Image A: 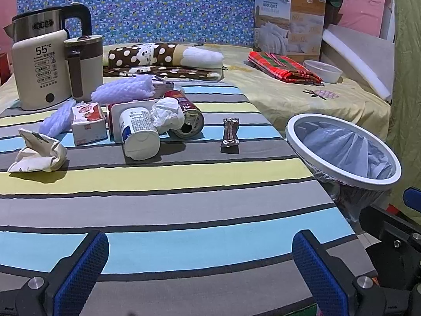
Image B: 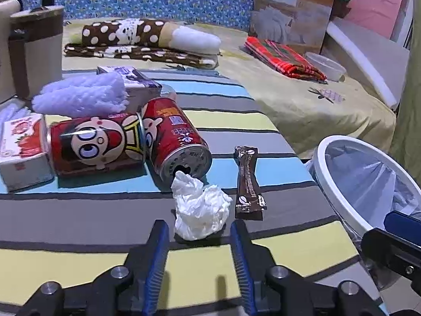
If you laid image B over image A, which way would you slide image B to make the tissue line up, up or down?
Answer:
up
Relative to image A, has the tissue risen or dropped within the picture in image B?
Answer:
dropped
